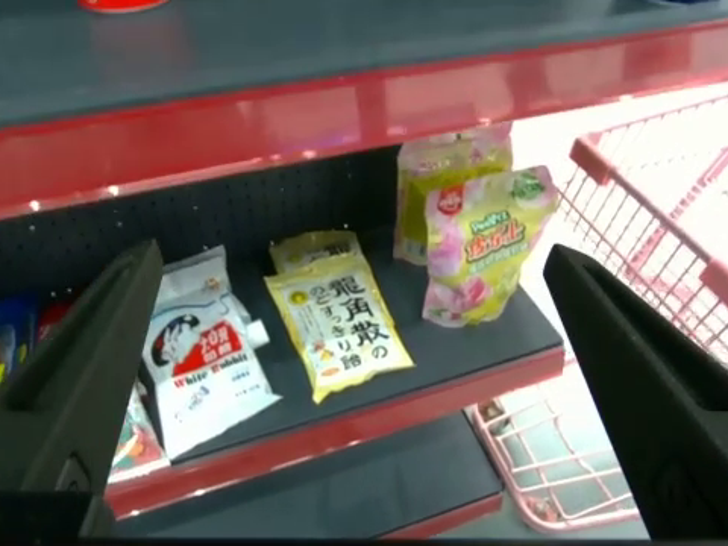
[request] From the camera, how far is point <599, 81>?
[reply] It's roughly 32.6 cm from the lens.
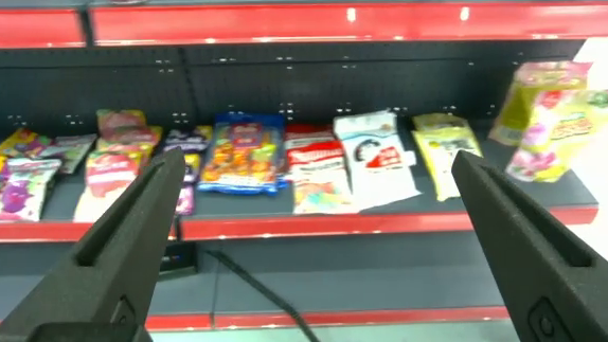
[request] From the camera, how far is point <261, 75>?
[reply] It's roughly 77.0 cm from the lens.
